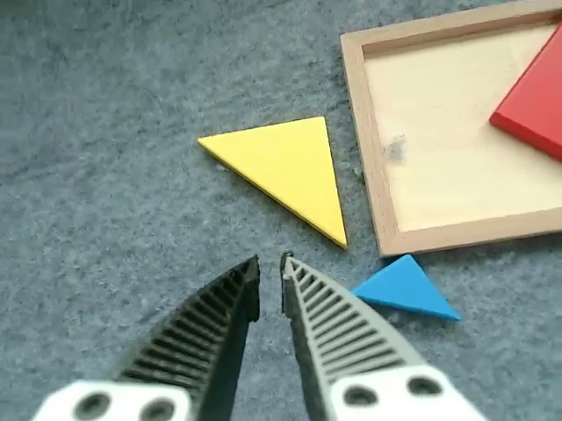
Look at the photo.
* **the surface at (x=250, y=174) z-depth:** 19.7 cm.
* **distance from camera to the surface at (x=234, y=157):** 20.1 cm.
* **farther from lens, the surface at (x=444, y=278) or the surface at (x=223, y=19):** The surface at (x=223, y=19).
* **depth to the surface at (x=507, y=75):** 19.8 cm.
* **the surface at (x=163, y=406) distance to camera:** 7.2 cm.
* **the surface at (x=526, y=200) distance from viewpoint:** 17.9 cm.
